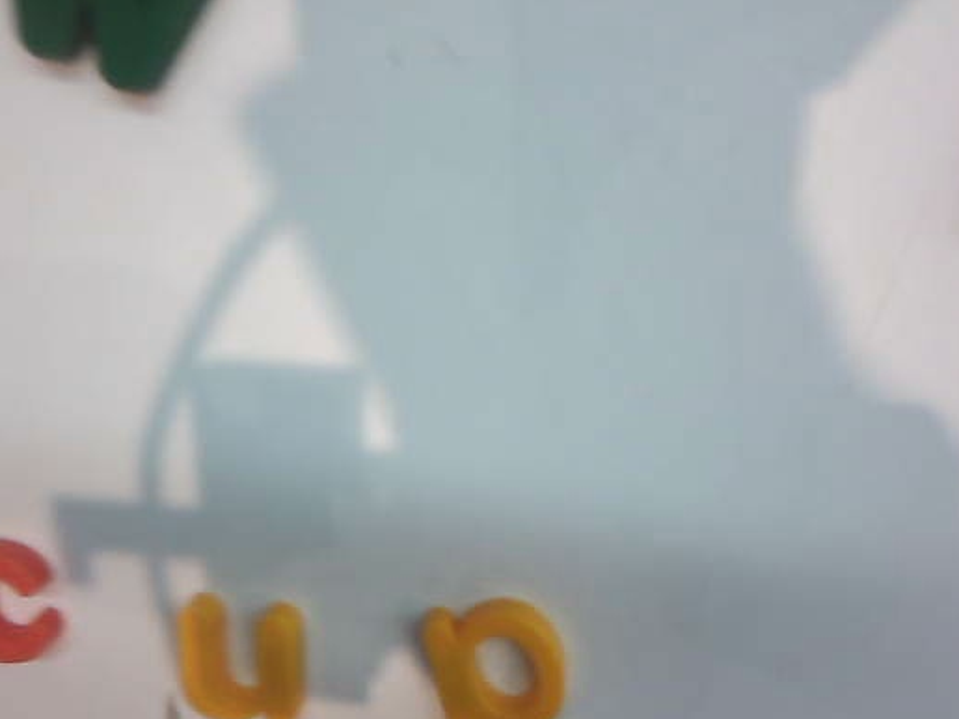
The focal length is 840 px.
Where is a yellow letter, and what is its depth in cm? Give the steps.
Pixel: (475, 706)
Edges: (439, 700), (563, 665)
Span in pixels = sqrt((563 - 439)^2 + (700 - 665)^2) = 129 px
Physical span: about 2.3 cm
Distance from the camera = focal length * physical span / span in pixels = 840 * 2.3 / 129 = 15.0 cm
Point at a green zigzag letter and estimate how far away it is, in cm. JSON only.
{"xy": [136, 19], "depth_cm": 12.1}
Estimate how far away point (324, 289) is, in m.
0.133
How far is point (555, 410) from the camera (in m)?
0.133
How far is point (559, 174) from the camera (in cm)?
12.2
